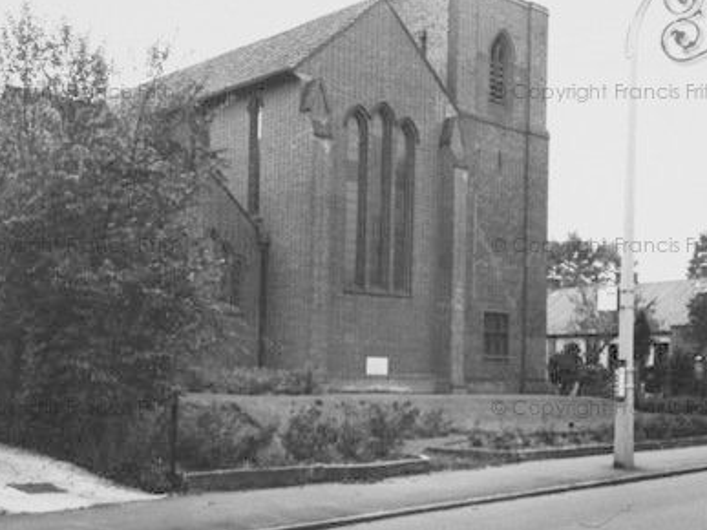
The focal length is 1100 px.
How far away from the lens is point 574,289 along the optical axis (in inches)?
3104

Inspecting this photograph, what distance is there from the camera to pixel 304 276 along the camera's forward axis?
32.7 metres

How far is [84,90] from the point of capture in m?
19.5

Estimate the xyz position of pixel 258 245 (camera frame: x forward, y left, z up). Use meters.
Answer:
(34.09, 2.93, 0.59)

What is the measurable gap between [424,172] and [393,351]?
6.06 m

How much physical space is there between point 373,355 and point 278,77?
359 inches

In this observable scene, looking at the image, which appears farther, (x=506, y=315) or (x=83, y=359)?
(x=506, y=315)

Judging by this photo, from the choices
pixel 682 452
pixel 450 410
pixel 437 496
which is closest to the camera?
pixel 437 496

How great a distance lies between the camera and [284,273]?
110ft

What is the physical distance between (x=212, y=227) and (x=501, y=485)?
1739cm

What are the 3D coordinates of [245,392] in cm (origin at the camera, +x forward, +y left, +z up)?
(2913, 283, -334)

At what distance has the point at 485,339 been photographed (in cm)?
3892

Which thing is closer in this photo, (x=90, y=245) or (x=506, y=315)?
(x=90, y=245)

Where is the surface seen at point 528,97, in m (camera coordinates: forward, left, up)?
(40.64, -6.48, 6.18)

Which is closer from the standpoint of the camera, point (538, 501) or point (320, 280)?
point (538, 501)

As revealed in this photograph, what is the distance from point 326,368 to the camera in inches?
1289

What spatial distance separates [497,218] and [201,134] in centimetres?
2052

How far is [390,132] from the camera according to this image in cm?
3567

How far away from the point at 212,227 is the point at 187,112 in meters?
12.2

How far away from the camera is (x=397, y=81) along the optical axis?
117 ft

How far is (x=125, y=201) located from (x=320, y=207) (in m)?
15.4

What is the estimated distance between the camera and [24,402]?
18.2m

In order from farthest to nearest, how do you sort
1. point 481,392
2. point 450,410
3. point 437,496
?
point 481,392 → point 450,410 → point 437,496
